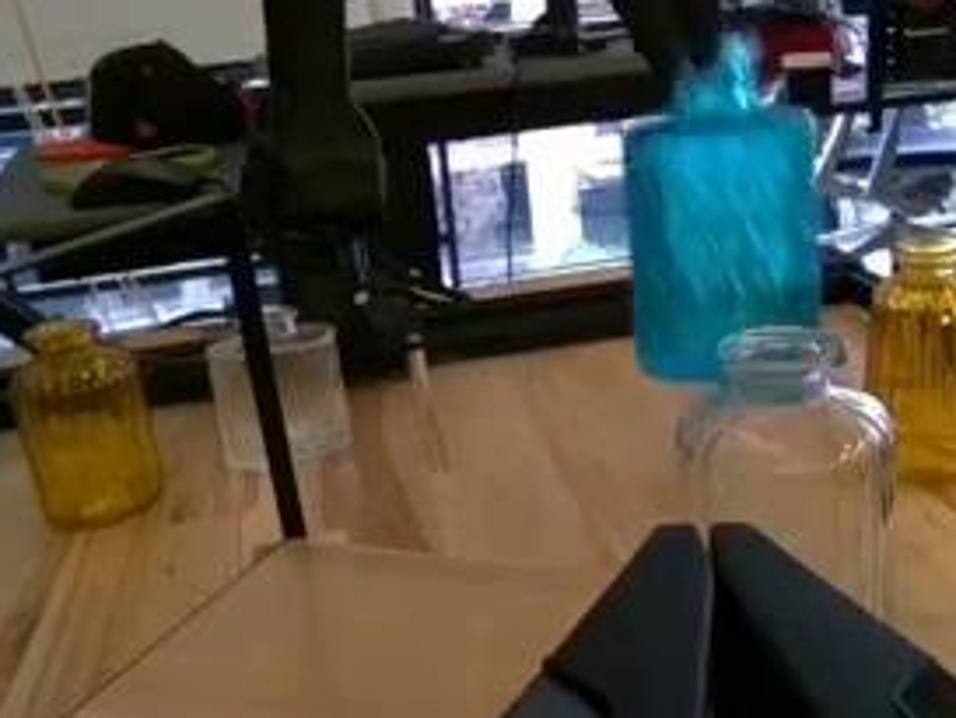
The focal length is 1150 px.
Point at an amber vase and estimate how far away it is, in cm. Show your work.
Location: (75, 394)
Edge pixels: (59, 323), (108, 520)
Size in pixels = sqrt((108 - 59)**2 + (520 - 323)**2) = 203 px
True size ~ 10.3 cm
Distance from the camera = focal length * true size / size in pixels = 1150 * 10.3 / 203 = 58.3 cm
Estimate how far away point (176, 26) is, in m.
3.109
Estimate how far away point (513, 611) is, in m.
0.381
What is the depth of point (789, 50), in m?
2.560
